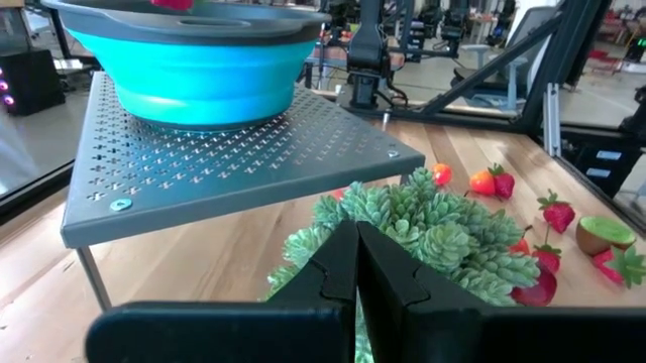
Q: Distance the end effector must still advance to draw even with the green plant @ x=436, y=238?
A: around 32 millimeters
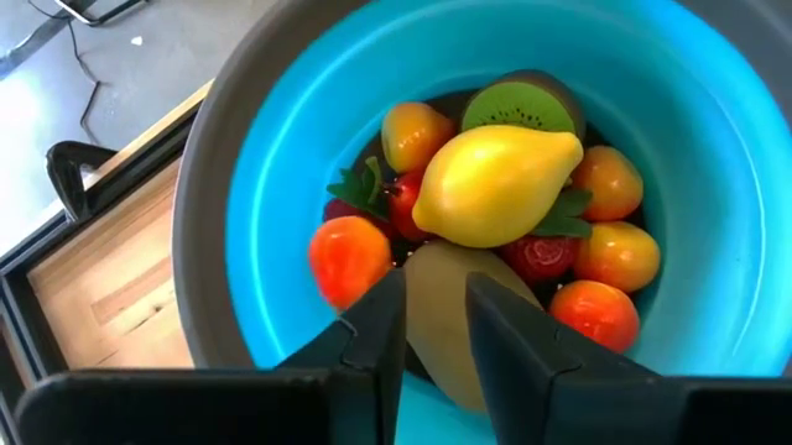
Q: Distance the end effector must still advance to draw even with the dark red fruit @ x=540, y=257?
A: around 45 millimeters
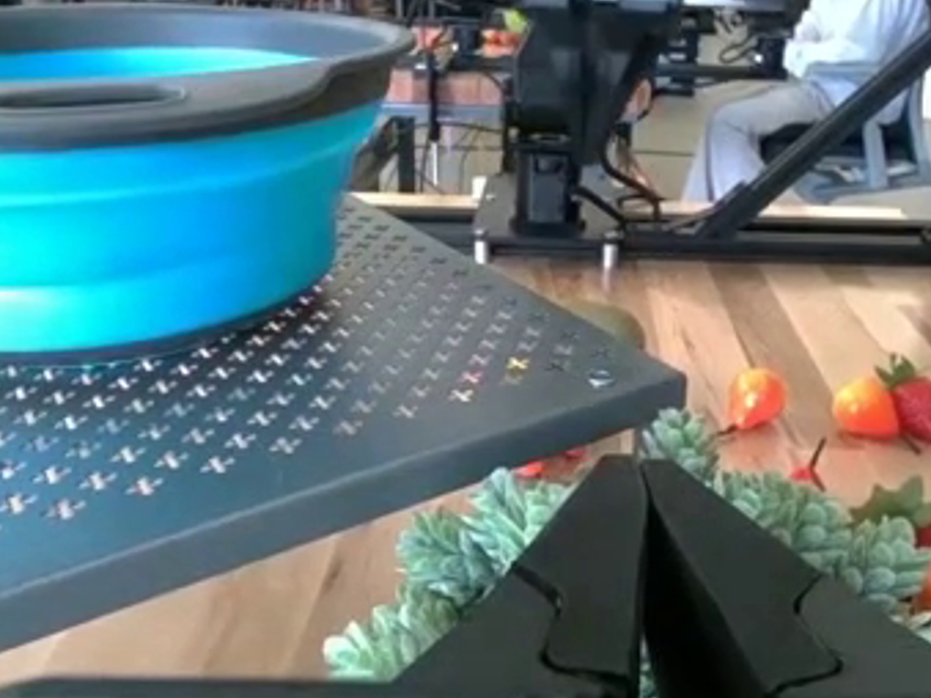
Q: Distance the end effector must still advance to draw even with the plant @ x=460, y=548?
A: around 94 millimeters
